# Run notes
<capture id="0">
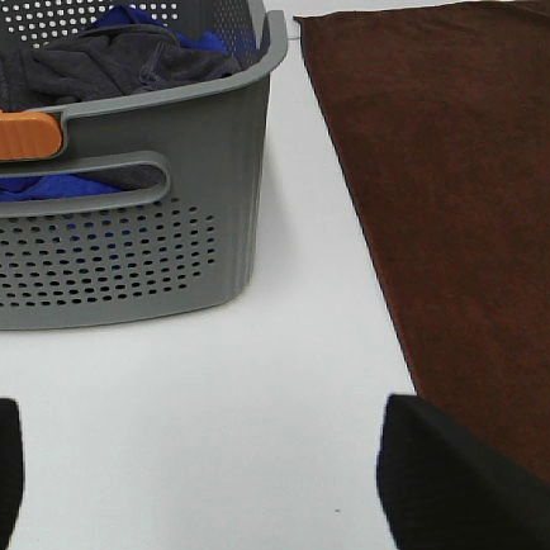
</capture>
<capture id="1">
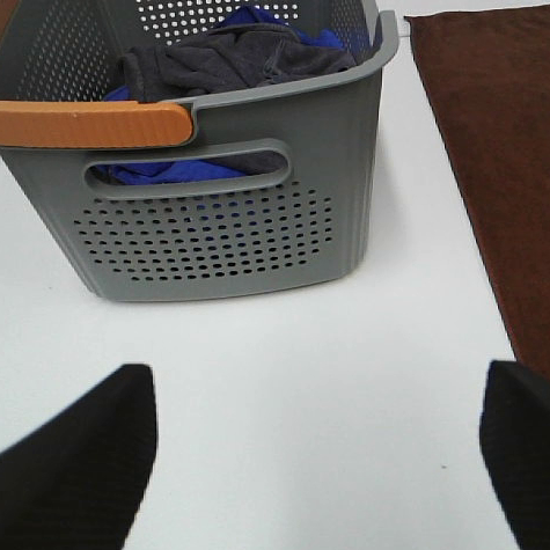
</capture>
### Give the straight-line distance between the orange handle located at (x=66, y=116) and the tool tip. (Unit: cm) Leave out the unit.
24.7

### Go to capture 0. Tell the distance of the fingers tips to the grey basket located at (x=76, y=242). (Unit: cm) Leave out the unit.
27.2

